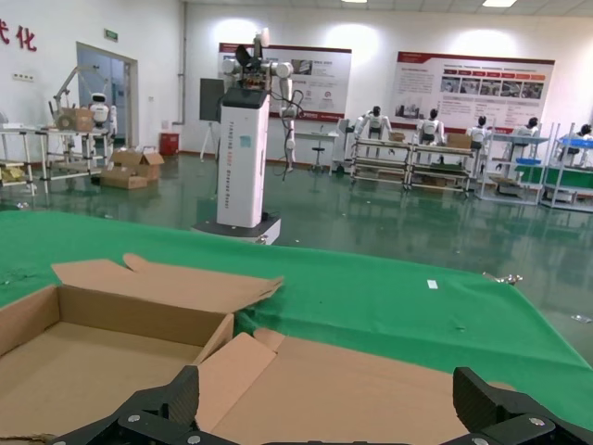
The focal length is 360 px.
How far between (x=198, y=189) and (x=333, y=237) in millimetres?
2363

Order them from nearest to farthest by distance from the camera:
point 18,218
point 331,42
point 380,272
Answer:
point 380,272 < point 18,218 < point 331,42

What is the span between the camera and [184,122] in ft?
23.697

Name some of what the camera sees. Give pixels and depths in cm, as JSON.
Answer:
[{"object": "empty box", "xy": [84, 356], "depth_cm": 41.6}, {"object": "lid", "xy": [370, 389], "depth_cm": 39.3}]

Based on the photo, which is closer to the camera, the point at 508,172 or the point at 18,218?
the point at 18,218

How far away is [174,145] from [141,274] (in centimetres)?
704.6

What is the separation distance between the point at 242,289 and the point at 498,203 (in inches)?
237.95

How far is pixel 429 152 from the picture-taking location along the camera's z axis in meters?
6.220

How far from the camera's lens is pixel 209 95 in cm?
678.4

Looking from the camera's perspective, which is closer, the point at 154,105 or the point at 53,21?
the point at 53,21

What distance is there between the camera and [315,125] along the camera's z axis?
268.15 inches

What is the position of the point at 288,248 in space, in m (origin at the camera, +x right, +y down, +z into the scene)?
(-0.022, 0.054, 0.805)

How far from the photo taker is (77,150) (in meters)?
5.267

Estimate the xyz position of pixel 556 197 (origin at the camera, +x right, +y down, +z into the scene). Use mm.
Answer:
(4104, -440, 5715)

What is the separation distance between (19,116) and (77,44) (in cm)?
142.5

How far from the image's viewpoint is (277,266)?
719mm

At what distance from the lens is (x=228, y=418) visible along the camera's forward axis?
12.48 inches

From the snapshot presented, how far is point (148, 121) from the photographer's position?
21.901ft
